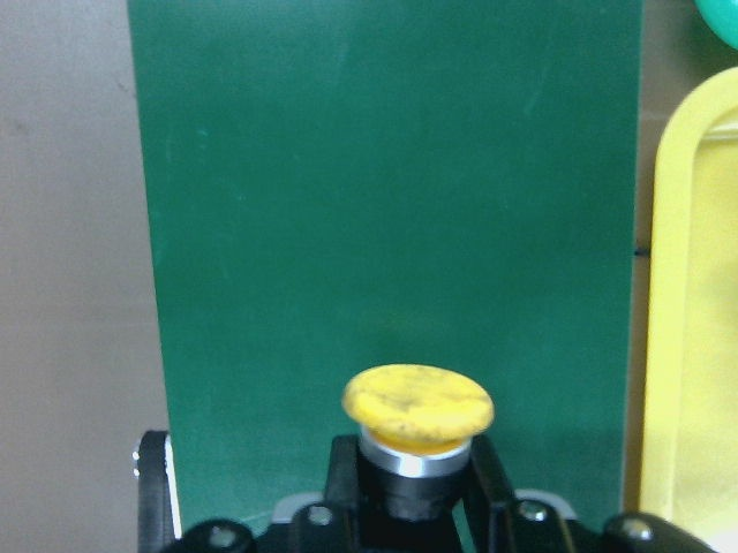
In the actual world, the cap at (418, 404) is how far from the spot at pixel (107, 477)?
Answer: That's roughly 19.3cm.
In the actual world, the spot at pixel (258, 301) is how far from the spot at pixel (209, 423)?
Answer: That's roughly 4.4cm.
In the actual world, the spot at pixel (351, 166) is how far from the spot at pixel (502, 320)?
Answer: That's roughly 6.8cm.
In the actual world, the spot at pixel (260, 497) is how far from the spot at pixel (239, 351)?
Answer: That's roughly 5.1cm.
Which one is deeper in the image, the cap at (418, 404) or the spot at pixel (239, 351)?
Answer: I'd go with the spot at pixel (239, 351).
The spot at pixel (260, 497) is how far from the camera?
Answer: The depth is 17.9cm.
